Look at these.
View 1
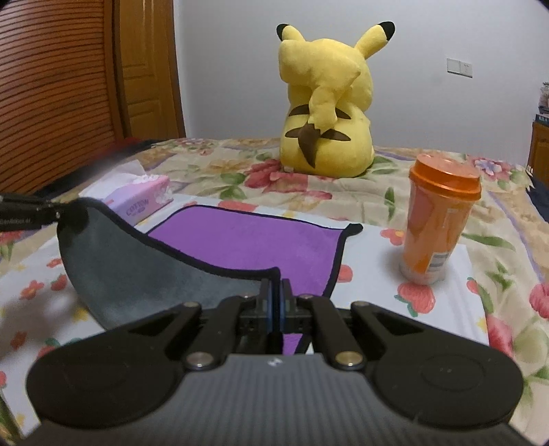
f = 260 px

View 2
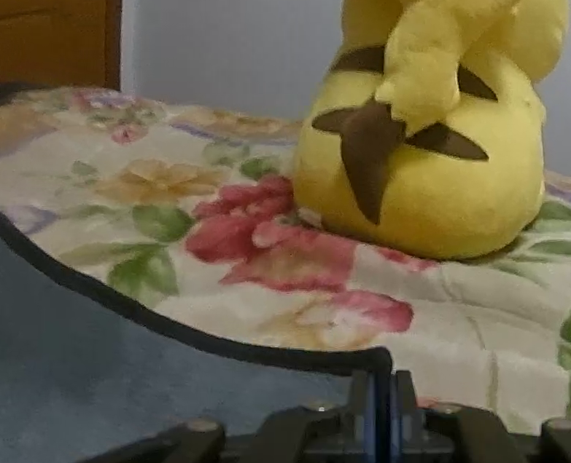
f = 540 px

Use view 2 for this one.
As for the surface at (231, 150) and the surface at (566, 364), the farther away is the surface at (231, 150).
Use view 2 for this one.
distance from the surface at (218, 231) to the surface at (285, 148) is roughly 26.3 centimeters
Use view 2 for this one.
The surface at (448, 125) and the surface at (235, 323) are 23.1 centimeters apart.
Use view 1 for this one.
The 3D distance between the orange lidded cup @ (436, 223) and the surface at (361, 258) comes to 11.5 centimeters.
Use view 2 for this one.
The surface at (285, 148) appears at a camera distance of 71.9 centimeters.
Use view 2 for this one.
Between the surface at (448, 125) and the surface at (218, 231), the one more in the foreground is the surface at (448, 125).
